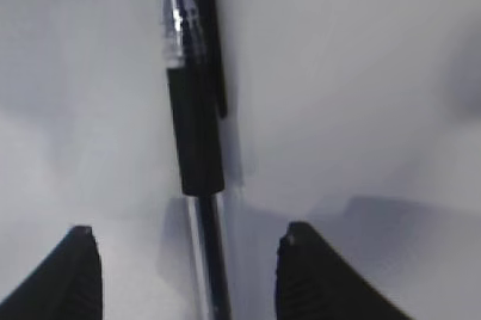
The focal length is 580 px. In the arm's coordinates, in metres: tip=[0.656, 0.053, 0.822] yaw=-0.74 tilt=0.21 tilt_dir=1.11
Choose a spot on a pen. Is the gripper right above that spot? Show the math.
Pen: pixel (196, 123)
Going straight down, the gripper lands at: (189, 206)
Gap right in the image ≈ 0.002 m
Gap up in the image ≈ 0.022 m
Image right, in the arm's axes = (cos(yaw), sin(yaw)) = (cos(-0.74), sin(-0.74)) = (0.738, -0.674)
Image up, in the arm's axes = (-sin(yaw), cos(yaw)) = (0.674, 0.738)
Move = gap right × image right + gap up × image up = 0.002 × (0.738, -0.674) + 0.022 × (0.674, 0.738) = (0.016, 0.015) m
New position = tip + move = (0.656, 0.053) + (0.016, 0.015) = (0.672, 0.068) m
Distance to move = √(0.016² + 0.015²) = 0.022 m
Lined up (within 0.02 m)? 0.022 ≥ 0.02, so no
